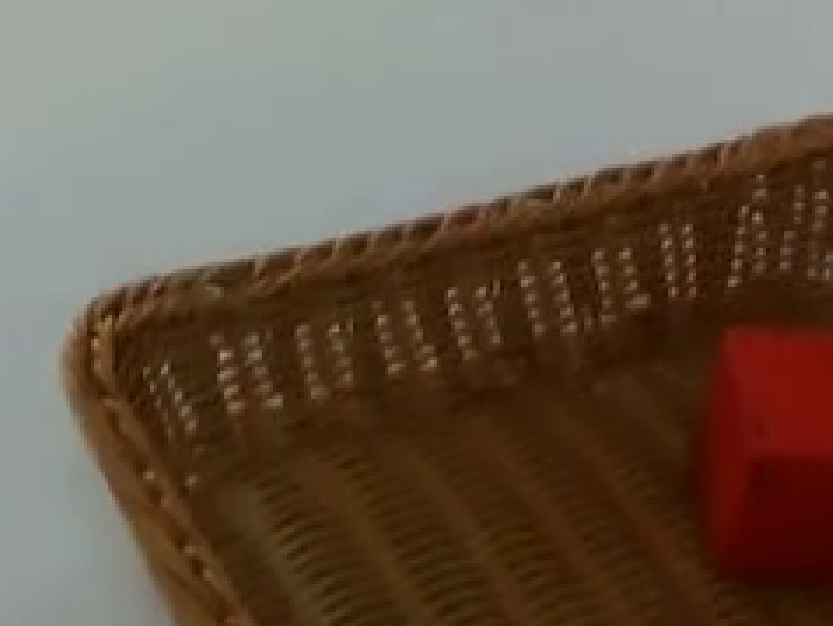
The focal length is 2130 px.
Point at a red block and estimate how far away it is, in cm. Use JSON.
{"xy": [820, 445], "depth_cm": 55.9}
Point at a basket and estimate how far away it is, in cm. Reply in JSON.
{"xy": [400, 445], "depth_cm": 62.9}
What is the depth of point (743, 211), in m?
0.66
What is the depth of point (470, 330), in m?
0.63
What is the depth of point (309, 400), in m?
0.62
